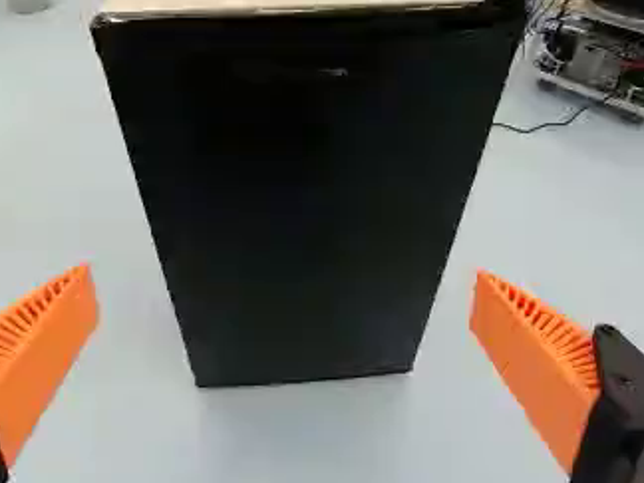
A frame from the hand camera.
How far into the scene is pixel column 551, row 406, counting from the camera? Answer: 141 millimeters.
In this picture, how far from the camera is pixel column 384, row 213? Answer: 700 millimeters.
Where in the image do you see the black fridge, and how far from the camera (in millimeters)? Answer: column 311, row 203, 667 millimeters
